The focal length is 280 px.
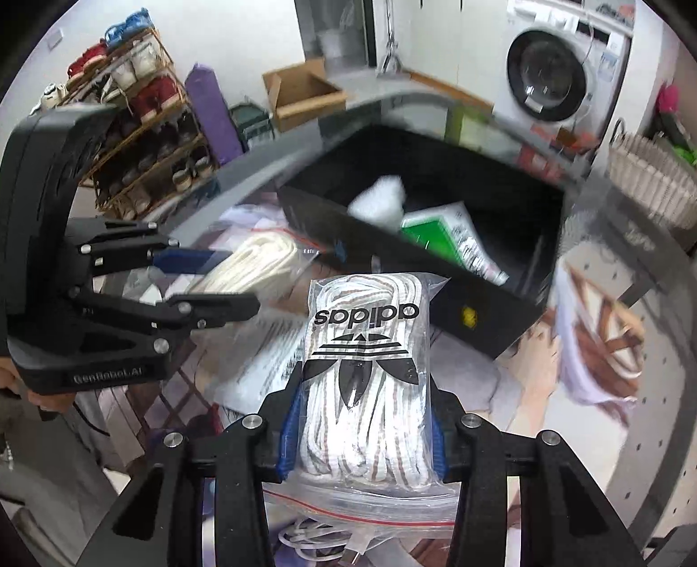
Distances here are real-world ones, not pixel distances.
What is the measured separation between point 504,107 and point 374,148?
4.547ft

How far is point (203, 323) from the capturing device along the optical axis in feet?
0.41

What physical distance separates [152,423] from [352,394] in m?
0.19

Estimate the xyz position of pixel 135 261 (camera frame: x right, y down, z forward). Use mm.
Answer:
(-135, -17, 135)

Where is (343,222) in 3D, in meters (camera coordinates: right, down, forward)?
(-0.003, -0.035, 0.154)

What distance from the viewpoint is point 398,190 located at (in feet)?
0.72

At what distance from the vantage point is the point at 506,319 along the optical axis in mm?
122

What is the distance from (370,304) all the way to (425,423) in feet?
0.17

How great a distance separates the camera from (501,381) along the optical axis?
0.15m

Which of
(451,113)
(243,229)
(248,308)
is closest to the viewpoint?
(248,308)

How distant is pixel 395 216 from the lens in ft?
0.69

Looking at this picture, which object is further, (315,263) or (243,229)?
(243,229)

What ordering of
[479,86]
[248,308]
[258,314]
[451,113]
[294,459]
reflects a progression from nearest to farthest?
[294,459], [248,308], [258,314], [451,113], [479,86]

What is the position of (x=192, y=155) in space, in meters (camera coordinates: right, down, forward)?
(-0.761, -0.632, 1.077)

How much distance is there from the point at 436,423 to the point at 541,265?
0.13 m

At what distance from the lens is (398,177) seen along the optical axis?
0.794 feet

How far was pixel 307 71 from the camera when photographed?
1.07m

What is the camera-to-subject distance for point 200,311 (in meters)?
0.12

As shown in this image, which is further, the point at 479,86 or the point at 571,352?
the point at 479,86

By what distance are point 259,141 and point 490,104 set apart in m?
1.30

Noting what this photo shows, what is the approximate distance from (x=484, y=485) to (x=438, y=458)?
1.8cm

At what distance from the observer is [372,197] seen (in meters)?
0.22

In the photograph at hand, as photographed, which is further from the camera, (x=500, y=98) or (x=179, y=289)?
(x=500, y=98)
